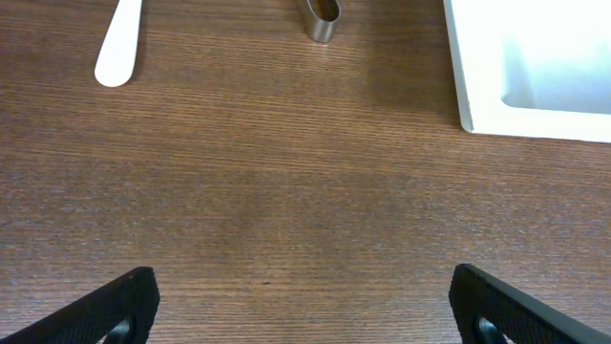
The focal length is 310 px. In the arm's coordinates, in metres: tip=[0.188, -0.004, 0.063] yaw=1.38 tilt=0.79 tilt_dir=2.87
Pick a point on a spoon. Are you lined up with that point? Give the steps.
Spoon: pixel (119, 46)
Going straight down, the gripper lands at: (292, 280)
Offset right in the image ≈ -0.115 m
Offset up in the image ≈ 0.142 m
Image right, in the arm's axes = (cos(yaw), sin(yaw)) = (cos(1.38), sin(1.38)) = (0.190, 0.982)
Image up, in the arm's axes = (-sin(yaw), cos(yaw)) = (-0.982, 0.190)
Move = offset right * image right + offset up * image up = -0.115 * (0.190, 0.982) + 0.142 * (-0.982, 0.190) = (-0.161, -0.086) m
Goal = tip + move = (0.188, -0.004) + (-0.161, -0.086) = (0.027, -0.090) m
Length of the move = sqrt((-0.161)^2 + (-0.086)^2) = 0.183 m
Lined up (within 0.02 m)? 0.183 >= 0.02, so no
